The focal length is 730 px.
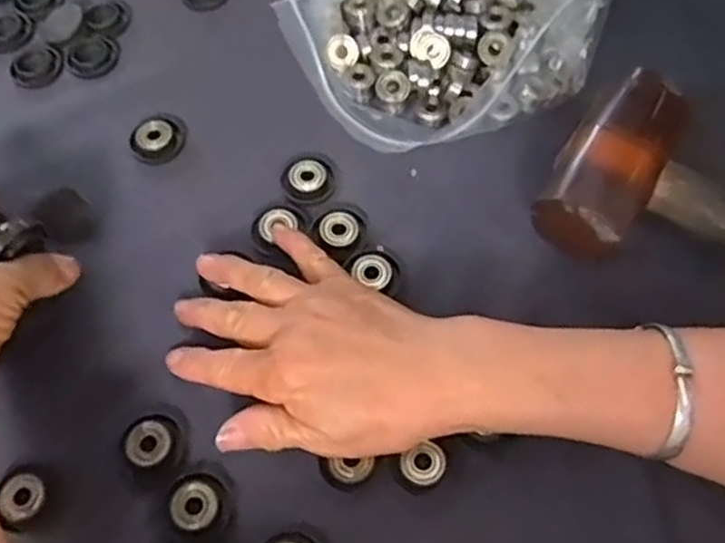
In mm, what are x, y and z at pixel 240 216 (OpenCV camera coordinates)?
(-72, -33, 429)

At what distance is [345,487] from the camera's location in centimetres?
34.6

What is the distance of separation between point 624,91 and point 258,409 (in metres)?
0.257

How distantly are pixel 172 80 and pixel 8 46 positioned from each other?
125mm

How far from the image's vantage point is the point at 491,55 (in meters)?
0.462

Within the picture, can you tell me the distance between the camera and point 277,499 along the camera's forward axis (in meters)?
0.346

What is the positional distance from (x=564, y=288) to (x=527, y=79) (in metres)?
0.140

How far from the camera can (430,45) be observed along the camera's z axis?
18.15 inches

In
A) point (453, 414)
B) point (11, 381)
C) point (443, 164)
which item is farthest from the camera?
point (443, 164)

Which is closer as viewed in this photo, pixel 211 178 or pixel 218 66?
pixel 211 178

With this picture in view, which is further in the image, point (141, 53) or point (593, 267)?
point (141, 53)

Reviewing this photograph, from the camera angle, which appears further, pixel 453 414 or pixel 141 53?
pixel 141 53

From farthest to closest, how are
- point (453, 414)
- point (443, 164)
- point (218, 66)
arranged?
point (218, 66)
point (443, 164)
point (453, 414)

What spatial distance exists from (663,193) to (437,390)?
17.1 centimetres

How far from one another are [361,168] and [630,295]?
0.172 metres

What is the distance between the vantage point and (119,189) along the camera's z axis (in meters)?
0.431

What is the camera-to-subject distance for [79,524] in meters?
0.343

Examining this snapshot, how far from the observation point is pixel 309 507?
34.4 centimetres

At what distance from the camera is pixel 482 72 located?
46.1cm

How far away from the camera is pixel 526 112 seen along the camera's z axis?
45.4 cm

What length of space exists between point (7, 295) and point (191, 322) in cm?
9.3

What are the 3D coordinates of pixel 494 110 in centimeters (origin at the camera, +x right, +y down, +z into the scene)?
(8.1, -10.0, 44.6)

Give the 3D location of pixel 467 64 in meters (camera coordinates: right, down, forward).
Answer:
(0.067, -0.133, 0.463)
